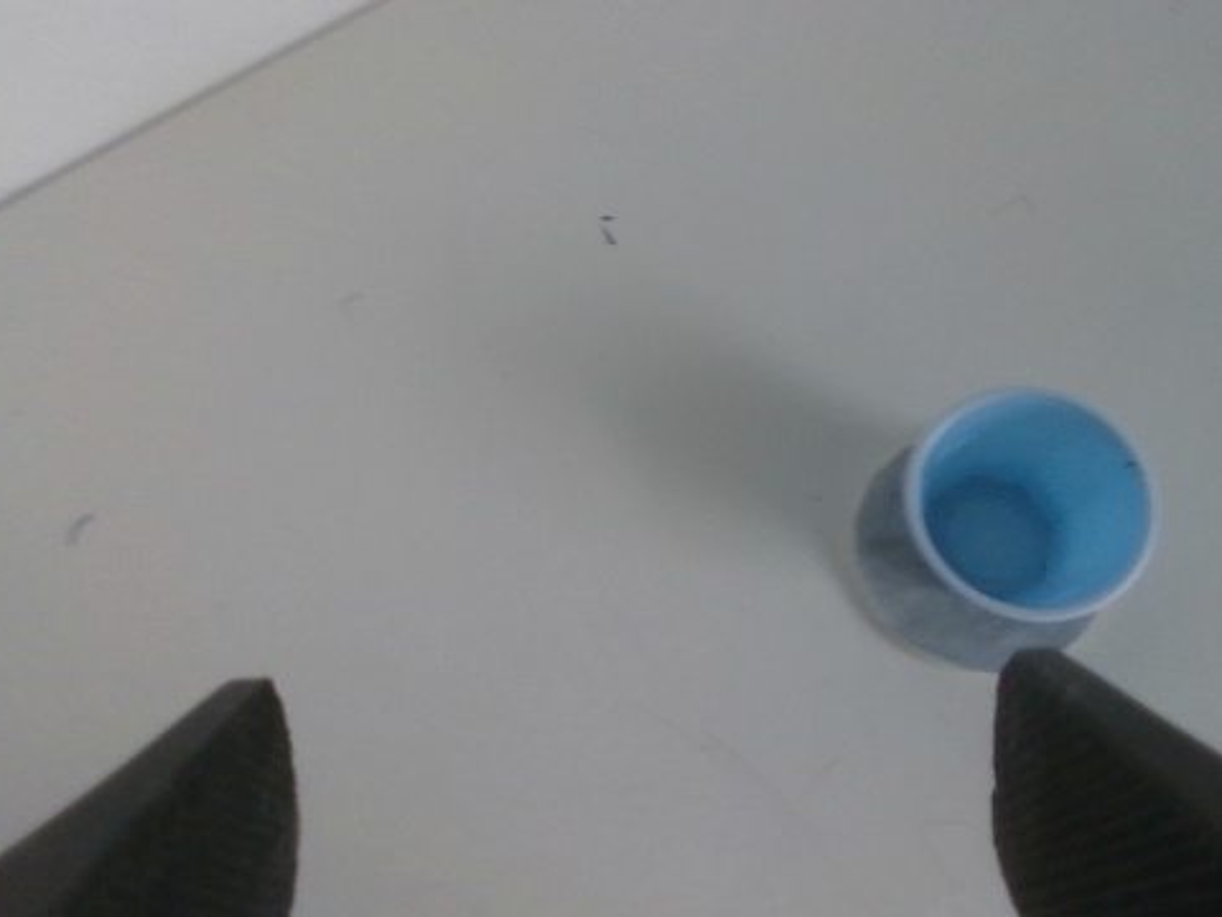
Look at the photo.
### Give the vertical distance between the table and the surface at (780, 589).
0.0 cm

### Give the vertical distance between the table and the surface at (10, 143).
3.0 cm

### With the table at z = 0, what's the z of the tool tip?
30.8 cm

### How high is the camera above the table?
43.1 cm

